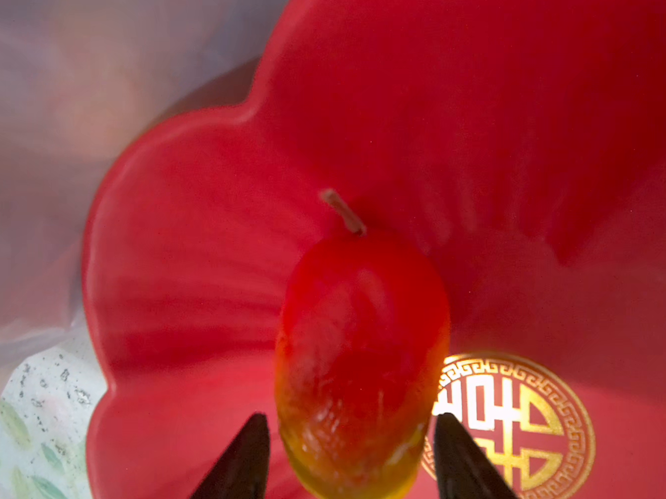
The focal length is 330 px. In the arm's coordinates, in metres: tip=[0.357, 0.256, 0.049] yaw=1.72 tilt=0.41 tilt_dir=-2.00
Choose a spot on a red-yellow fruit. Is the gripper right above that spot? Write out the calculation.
Red-yellow fruit: pixel (360, 339)
Going straight down, the gripper lands at: (347, 433)
Gap right in the picture ≈ 0.004 m
Gap up in the picture ≈ 0.029 m
Picture right, in the arm's axes = (cos(yaw), sin(yaw)) = (cos(1.72), sin(1.72)) = (-0.149, 0.989)
Picture up, in the arm's axes = (-sin(yaw), cos(yaw)) = (-0.989, -0.149)
Move = gap right · picture right + gap up · picture up = 0.004 · (-0.149, 0.989) + 0.029 · (-0.989, -0.149) = (-0.029, 0.000) m
Target = tip + move = (0.357, 0.256) + (-0.029, 0.000) = (0.328, 0.256) m
Distance to move = √((-0.029)² + 0.000²) = 0.029 m
Lined up (within 0.02 m)? 0.029 ≥ 0.02, so no
